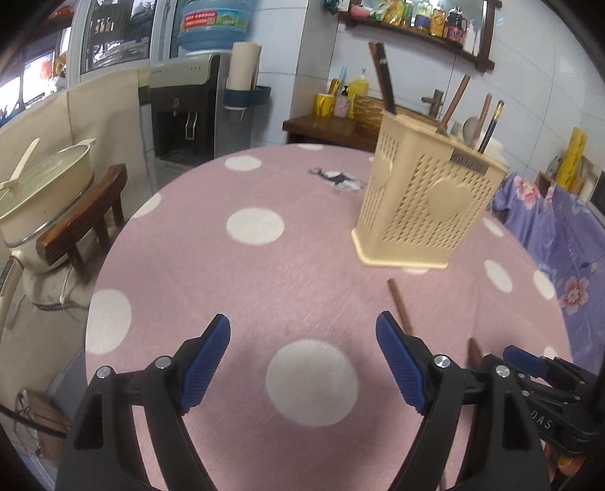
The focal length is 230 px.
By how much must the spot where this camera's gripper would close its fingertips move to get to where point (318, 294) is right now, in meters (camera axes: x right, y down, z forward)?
(0.015, 0.003, 0.083)

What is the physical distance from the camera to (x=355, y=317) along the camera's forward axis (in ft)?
0.657

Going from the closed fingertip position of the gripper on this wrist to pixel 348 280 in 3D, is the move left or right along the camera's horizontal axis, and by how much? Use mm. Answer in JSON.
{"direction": "right", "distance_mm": 46}

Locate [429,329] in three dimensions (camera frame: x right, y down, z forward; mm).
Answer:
(125, 75, 197)

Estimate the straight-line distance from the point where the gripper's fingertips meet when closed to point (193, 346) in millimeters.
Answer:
67

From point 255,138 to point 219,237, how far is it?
796 millimetres

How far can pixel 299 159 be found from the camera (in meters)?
0.451

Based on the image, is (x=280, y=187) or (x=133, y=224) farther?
(x=280, y=187)

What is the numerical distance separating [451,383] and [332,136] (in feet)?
2.590

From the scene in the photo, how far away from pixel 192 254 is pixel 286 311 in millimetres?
117

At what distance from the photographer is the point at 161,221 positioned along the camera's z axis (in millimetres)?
255

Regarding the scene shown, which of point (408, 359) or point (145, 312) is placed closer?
point (408, 359)

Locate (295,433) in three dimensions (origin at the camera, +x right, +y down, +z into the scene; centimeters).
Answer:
(-0.5, 12.1, 12.2)

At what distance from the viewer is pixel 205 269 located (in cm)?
21.4

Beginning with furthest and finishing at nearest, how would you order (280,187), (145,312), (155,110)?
(155,110) > (280,187) > (145,312)

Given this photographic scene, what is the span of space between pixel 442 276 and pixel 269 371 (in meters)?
0.234

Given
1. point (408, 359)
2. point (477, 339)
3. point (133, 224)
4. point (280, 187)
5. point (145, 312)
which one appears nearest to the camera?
point (408, 359)

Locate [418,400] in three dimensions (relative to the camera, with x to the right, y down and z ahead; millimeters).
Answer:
(39, 51, 61)

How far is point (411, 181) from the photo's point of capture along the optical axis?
17.9cm

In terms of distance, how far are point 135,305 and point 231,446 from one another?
14.6cm

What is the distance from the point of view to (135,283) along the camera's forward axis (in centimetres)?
18.4

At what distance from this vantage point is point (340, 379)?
0.513 feet

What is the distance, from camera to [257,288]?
208 mm

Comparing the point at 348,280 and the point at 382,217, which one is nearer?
the point at 382,217

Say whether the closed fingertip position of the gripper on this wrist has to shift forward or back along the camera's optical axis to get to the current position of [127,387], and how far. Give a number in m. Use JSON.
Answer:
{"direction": "back", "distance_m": 0.076}

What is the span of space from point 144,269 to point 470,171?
1.100 ft

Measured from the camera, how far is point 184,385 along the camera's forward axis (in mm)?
61
